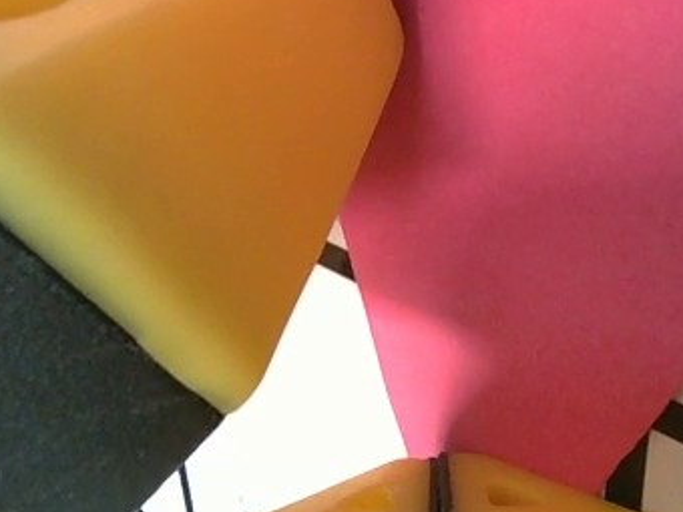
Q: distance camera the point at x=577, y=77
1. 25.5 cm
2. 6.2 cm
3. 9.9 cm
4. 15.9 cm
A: 2
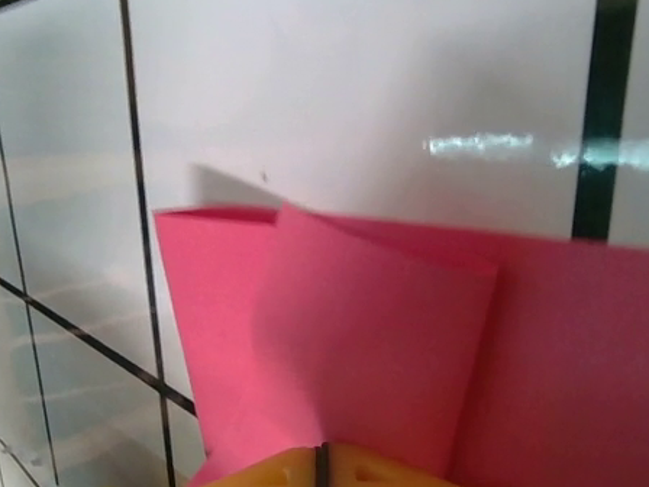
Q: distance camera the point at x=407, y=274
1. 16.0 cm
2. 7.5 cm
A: 2
